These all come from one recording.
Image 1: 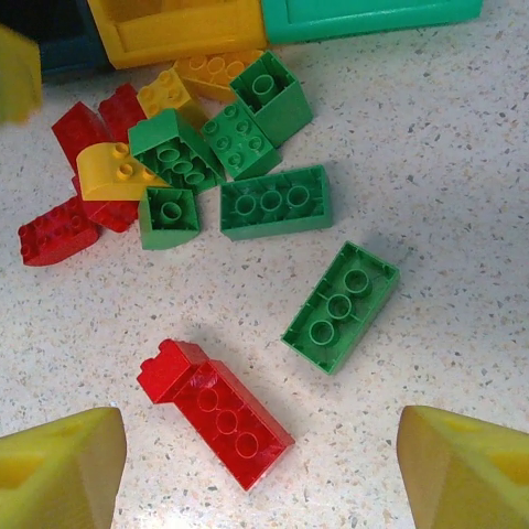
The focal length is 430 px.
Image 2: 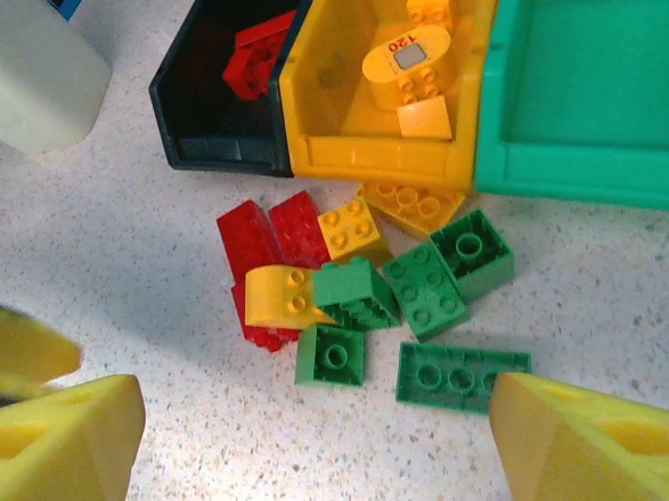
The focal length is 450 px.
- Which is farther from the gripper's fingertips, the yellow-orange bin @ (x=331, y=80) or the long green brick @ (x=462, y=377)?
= yellow-orange bin
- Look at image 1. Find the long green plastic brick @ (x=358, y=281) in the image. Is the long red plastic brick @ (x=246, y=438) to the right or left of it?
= left
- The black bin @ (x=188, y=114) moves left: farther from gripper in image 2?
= Yes.
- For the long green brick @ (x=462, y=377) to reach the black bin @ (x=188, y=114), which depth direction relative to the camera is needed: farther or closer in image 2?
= farther
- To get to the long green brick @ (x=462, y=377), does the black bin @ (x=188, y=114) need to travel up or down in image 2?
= down
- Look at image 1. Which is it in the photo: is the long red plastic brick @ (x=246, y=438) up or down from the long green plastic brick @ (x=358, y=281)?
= down
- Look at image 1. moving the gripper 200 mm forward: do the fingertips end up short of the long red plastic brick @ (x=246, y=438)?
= No.
